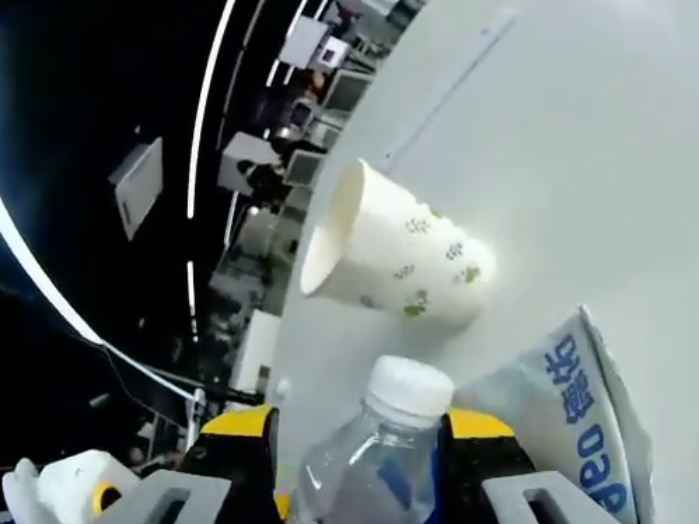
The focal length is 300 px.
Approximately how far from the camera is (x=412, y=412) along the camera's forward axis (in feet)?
0.290

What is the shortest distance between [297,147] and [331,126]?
723 mm

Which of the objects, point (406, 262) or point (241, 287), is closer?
point (406, 262)

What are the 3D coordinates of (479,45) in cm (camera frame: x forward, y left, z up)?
(21.7, -12.8, 22.0)

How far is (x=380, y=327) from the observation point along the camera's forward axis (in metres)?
0.231

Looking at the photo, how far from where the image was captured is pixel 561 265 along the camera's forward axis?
0.325 feet

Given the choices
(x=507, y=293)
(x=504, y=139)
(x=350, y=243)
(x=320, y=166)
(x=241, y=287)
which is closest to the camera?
(x=350, y=243)

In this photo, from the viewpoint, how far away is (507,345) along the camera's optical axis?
112mm

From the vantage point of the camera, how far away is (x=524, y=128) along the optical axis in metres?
0.141

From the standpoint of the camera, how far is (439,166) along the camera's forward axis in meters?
0.228

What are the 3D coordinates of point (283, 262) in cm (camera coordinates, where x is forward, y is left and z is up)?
(492.9, 111.1, -0.6)

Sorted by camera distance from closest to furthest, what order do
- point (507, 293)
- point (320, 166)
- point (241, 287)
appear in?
point (507, 293) < point (320, 166) < point (241, 287)

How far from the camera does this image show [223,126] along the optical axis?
16.340ft

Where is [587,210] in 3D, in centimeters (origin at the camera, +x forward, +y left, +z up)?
(9.1, -9.7, 2.3)

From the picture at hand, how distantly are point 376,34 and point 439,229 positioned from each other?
2946 mm

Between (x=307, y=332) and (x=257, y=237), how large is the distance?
4.954 meters

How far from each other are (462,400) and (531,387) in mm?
38

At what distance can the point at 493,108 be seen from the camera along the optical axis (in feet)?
0.576

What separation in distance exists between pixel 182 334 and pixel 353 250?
5.472 meters

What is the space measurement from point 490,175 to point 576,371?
0.425 ft

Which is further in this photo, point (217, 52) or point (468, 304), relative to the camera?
point (217, 52)

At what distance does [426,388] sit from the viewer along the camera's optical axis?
0.300ft

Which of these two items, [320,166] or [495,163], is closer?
[495,163]
